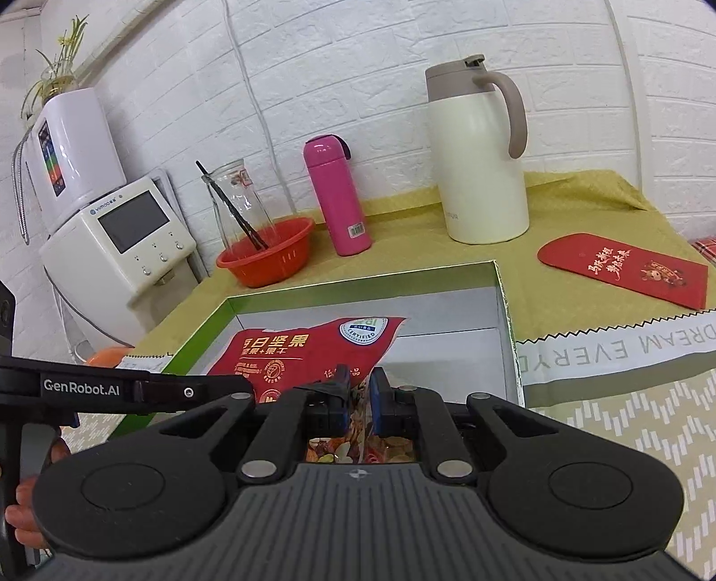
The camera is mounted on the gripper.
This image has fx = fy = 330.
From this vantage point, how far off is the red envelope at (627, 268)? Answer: Depth: 28.6 centimeters.
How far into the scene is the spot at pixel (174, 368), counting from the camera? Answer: It's 27.3 centimeters away.
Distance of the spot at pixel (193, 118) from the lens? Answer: The depth is 58.5 centimeters.
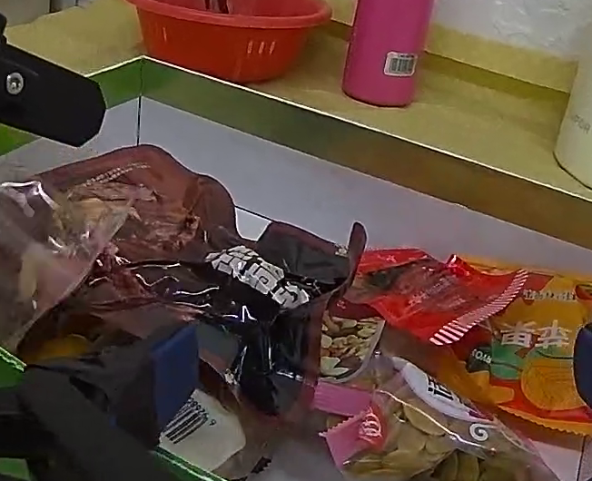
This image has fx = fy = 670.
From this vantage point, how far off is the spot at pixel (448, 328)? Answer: Depth: 24.7 centimeters.
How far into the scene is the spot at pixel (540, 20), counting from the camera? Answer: It's 55.8 centimeters away.
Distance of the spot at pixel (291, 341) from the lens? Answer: The depth is 20.9 centimeters.
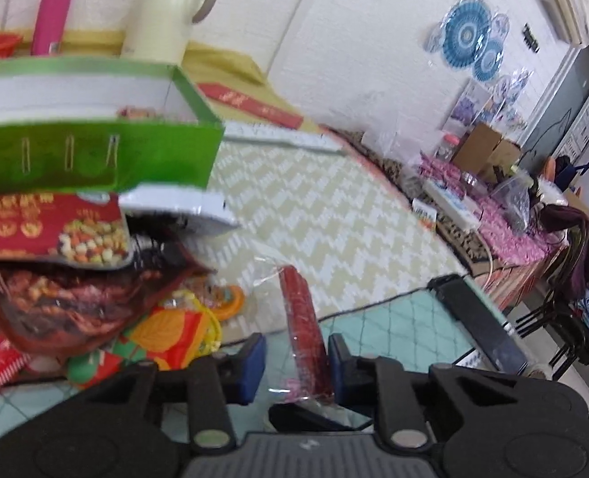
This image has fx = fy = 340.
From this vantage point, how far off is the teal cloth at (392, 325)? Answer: Depth: 27.1 centimeters.
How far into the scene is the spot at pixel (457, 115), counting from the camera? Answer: It's 129.7 centimeters away.
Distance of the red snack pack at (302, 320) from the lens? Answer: The depth is 15.7 centimeters.
